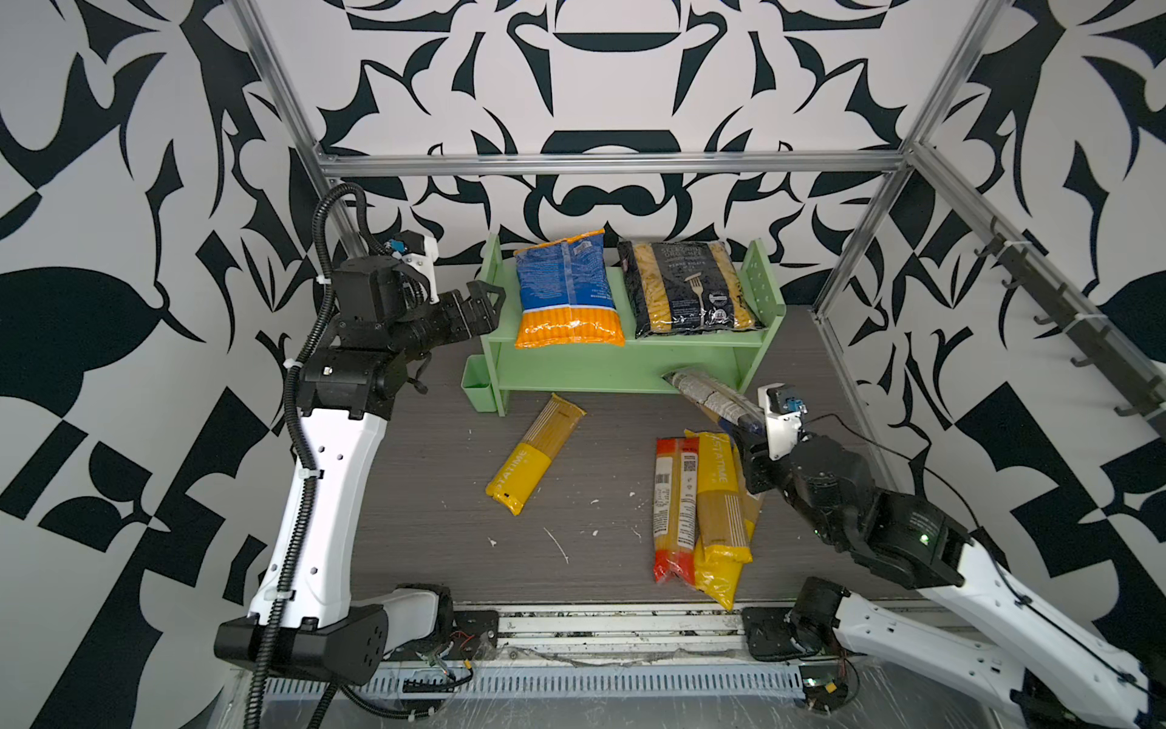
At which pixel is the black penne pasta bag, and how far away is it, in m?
(687, 287), 0.802 m
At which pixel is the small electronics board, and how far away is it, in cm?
(825, 687), 71.2 cm
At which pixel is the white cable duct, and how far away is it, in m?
(586, 682), 0.713 m
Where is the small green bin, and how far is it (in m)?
(476, 381), 1.053 m
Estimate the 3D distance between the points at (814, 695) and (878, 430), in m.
0.583
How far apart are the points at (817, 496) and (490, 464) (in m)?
0.645
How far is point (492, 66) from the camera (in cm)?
82.6
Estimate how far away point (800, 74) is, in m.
0.832
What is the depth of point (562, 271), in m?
0.829
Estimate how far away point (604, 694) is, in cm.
70.4
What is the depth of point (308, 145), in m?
0.914
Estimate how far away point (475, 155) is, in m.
0.945
